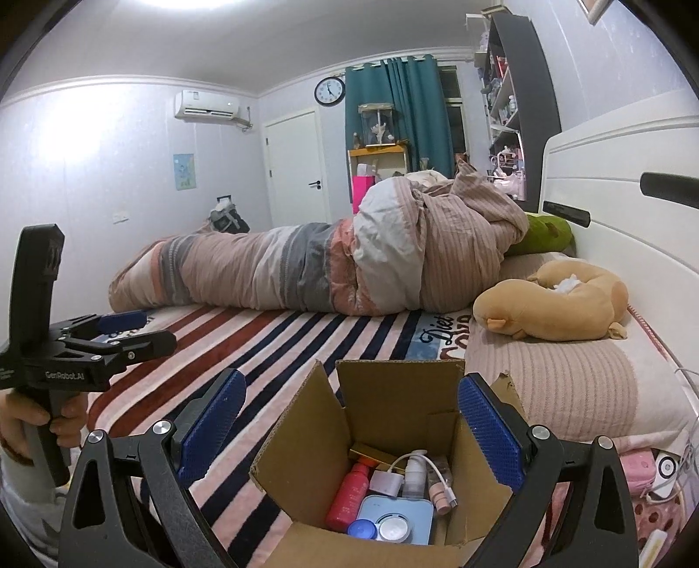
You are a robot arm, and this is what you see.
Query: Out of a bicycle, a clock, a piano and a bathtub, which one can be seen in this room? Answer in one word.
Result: Clock
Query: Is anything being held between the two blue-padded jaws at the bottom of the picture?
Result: No, the jaws are open and nothing is gripped between them.
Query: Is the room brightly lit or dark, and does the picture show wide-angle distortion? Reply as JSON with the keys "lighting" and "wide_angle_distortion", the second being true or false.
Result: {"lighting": "bright", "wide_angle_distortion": true}
Query: In three-dimensional space, how far apart are the open cardboard box @ (393,420) and the point at (454,80)? Answer in a sentence.
Result: Taking depth into account, the open cardboard box @ (393,420) and the point at (454,80) are 327 centimetres apart.
Query: Quick sanity check: the open cardboard box @ (393,420) more than 50 centimetres out from the camera? Yes or no?
Result: No
Query: Tell me if the point at (444,307) is nearer to the camera than 96 centimetres. Yes or no?
Result: Yes
Query: How far does the red bottle @ (350,494) lie from the point of view of this shot? Answer in a sentence.
Result: Relative to the camera, the red bottle @ (350,494) sits at a depth of 24 centimetres.
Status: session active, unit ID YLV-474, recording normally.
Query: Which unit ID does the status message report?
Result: The status message reports unit ID YLV-474.
